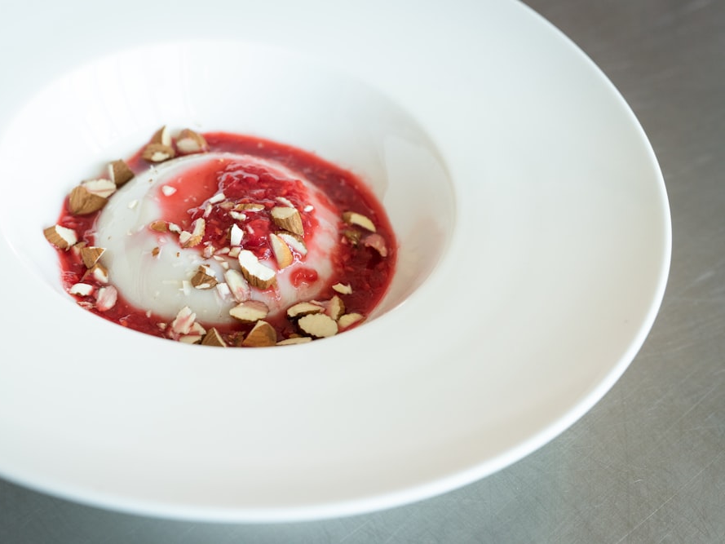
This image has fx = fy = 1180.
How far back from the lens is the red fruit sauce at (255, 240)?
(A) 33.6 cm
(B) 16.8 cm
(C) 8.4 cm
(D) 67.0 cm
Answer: A
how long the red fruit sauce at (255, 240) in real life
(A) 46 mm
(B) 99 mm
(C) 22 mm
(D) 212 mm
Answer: B
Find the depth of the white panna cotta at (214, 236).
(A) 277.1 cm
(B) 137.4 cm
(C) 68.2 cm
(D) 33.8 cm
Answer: D
